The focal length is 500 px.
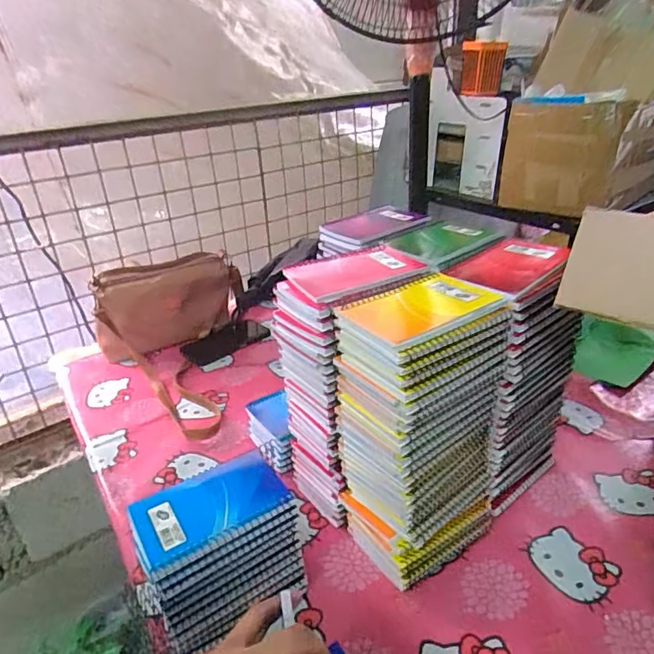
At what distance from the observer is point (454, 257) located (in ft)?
1.800

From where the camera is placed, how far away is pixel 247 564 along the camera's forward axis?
0.454 metres

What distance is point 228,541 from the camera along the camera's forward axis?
43.3 centimetres

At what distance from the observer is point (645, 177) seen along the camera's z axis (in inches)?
41.64

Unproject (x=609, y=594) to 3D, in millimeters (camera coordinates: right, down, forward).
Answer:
(277, 263, 493)

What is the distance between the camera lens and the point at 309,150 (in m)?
1.168

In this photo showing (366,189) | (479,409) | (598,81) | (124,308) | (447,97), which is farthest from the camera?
(366,189)

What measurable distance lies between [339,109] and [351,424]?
96.2 centimetres

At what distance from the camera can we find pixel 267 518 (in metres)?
0.450

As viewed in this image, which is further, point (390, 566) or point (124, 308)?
point (124, 308)

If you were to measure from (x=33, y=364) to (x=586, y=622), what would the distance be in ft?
3.138

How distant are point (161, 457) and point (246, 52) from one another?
1.034 meters

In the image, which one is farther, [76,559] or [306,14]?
[306,14]

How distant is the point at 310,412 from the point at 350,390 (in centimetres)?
10.2

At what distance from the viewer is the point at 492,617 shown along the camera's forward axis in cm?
48.0

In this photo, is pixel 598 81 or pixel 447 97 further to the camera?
pixel 447 97

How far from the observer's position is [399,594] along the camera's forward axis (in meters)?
0.505

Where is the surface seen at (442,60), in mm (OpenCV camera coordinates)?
(262, -606, 1140)

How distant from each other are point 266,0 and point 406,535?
158.6cm

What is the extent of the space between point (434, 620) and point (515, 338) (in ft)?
0.918

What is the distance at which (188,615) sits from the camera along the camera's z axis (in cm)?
43.2

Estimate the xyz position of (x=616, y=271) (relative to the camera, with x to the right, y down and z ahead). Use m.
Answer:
(0.342, -0.066, 0.594)

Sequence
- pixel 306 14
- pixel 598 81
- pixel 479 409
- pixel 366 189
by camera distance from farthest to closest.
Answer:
pixel 306 14 > pixel 366 189 > pixel 598 81 > pixel 479 409
